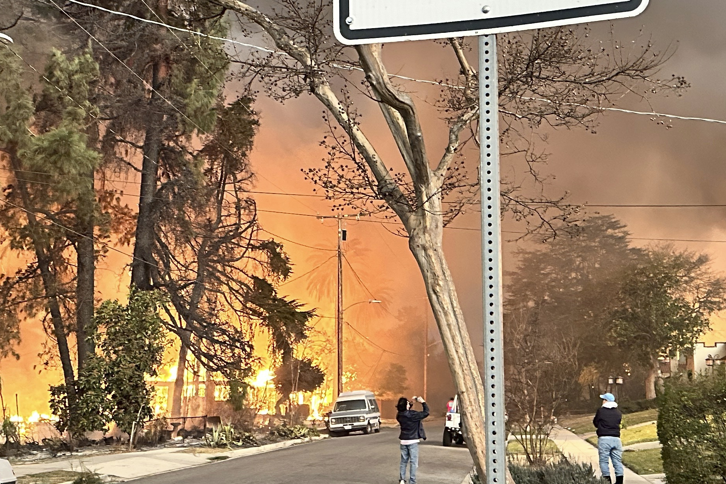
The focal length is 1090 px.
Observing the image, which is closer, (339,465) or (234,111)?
(339,465)

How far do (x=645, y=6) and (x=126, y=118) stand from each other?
137 ft

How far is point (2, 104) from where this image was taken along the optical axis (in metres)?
38.1

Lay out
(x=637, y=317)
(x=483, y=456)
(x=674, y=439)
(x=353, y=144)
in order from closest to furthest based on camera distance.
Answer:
1. (x=483, y=456)
2. (x=353, y=144)
3. (x=674, y=439)
4. (x=637, y=317)

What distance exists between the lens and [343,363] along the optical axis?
74618 millimetres

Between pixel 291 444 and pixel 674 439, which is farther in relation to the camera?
pixel 291 444

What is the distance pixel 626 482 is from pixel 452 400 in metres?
20.3

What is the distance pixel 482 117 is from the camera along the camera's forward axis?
107 inches

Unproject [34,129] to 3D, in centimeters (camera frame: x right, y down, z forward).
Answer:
(-1231, -424, 4123)

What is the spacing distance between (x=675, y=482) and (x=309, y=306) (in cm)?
2941

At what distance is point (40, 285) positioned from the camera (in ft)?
140

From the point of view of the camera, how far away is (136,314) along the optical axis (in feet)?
120

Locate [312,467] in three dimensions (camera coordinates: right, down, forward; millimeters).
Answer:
(-1188, 5324, 26009)

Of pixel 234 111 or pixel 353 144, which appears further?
pixel 234 111

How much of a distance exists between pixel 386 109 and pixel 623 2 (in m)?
4.41

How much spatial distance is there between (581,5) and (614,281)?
6956cm

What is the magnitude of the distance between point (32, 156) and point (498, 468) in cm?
3711

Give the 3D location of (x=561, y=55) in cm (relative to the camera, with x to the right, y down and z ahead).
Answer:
(186, -174, 1009)

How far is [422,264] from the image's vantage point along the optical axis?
654 centimetres

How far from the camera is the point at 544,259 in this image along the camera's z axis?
71107 mm

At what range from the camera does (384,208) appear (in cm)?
974

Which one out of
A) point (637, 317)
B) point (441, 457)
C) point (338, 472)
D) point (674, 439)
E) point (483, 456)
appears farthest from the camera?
point (637, 317)

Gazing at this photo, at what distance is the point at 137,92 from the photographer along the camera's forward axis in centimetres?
4254
